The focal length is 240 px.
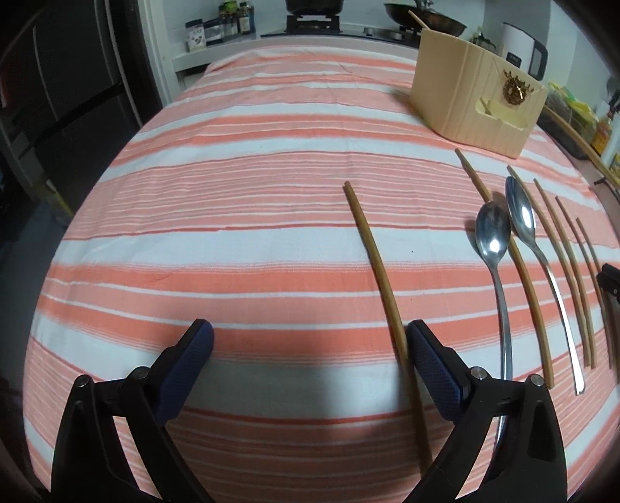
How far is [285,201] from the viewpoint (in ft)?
0.516

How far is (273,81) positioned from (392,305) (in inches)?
14.99

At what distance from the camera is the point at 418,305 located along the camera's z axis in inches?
4.60

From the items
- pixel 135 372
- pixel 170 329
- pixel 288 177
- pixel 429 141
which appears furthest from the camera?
pixel 429 141

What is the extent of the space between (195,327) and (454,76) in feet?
0.996

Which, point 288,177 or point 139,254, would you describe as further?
point 288,177

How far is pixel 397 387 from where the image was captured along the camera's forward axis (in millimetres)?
94

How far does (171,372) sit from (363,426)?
0.271 ft

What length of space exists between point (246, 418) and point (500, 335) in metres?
0.146

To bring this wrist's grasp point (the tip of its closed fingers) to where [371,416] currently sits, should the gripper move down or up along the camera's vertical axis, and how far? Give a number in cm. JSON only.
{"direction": "down", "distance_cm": 3.8}

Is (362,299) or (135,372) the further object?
(362,299)

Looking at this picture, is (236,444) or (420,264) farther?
(420,264)

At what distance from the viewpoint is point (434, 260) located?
0.132m

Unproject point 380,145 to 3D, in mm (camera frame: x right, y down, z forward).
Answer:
(66, -101, 197)

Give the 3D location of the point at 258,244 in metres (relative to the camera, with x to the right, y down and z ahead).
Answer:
(-0.029, -0.007, 0.139)

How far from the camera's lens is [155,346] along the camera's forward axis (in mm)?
103

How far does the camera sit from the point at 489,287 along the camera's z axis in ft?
0.396

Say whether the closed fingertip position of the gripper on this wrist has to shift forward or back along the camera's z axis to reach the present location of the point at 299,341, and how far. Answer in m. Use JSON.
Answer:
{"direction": "back", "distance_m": 0.023}

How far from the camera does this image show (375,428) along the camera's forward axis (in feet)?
0.275

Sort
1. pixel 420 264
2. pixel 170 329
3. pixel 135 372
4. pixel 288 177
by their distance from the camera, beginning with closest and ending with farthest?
1. pixel 135 372
2. pixel 170 329
3. pixel 420 264
4. pixel 288 177

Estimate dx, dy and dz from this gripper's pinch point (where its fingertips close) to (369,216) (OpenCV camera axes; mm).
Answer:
(40, -61, 19)

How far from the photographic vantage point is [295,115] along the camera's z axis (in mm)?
228

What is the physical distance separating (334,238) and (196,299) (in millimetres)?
86

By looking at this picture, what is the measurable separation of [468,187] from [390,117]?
12.7cm

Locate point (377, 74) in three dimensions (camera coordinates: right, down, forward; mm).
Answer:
(133, -350, 349)

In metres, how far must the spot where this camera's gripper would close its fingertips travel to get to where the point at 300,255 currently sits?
0.036

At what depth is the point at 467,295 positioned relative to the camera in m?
0.118
